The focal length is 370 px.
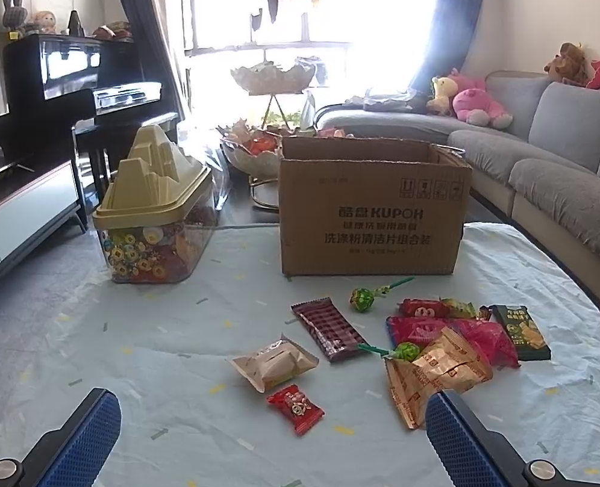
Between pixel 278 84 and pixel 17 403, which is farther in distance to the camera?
pixel 278 84

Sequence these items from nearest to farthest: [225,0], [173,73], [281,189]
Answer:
[281,189] < [173,73] < [225,0]

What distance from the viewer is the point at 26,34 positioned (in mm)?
1342

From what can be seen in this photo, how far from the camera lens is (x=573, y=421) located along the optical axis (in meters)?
0.24

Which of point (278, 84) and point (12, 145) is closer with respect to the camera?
point (278, 84)

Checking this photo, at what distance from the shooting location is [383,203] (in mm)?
421

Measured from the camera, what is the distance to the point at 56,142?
1.50 m

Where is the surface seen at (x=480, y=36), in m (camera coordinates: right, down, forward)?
(1.520, -1.769, 2.490)

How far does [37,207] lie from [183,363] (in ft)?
4.63

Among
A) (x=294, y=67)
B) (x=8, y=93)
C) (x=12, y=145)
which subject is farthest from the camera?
(x=12, y=145)

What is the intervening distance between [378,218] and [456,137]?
171.0cm

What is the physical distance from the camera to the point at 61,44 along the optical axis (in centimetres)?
148.5

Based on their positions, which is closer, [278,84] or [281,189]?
[281,189]

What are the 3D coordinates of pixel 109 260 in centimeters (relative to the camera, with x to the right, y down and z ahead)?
(-24.8, 1.7, 44.0)

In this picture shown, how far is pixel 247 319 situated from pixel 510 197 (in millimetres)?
1413

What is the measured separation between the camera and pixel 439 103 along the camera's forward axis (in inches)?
94.26

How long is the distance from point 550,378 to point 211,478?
0.32 meters

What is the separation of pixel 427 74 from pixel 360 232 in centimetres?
272.4

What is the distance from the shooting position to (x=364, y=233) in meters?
0.44

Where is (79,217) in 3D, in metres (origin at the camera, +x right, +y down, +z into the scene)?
(-1.120, -0.161, 1.662)

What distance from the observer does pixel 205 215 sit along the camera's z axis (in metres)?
0.55

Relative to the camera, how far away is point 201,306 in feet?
1.33

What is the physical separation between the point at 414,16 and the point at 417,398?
4146 mm
